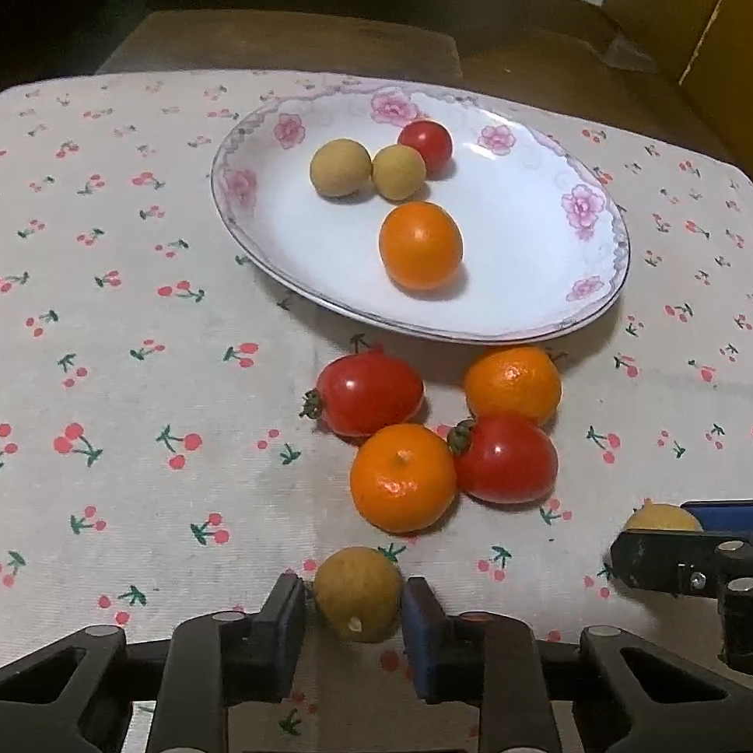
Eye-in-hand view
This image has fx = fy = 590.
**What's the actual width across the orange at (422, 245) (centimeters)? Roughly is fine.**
I'd estimate 3 cm.

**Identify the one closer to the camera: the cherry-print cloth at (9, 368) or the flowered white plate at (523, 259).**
The nearer one is the cherry-print cloth.

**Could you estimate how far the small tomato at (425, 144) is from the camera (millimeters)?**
That's 257 mm.

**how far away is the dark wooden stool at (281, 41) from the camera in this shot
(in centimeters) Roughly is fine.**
Around 37 cm.

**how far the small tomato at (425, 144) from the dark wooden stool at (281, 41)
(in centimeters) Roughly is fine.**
Close to 23 cm.

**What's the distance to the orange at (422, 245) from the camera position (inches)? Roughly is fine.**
The camera is 8 in from the orange at (422, 245).

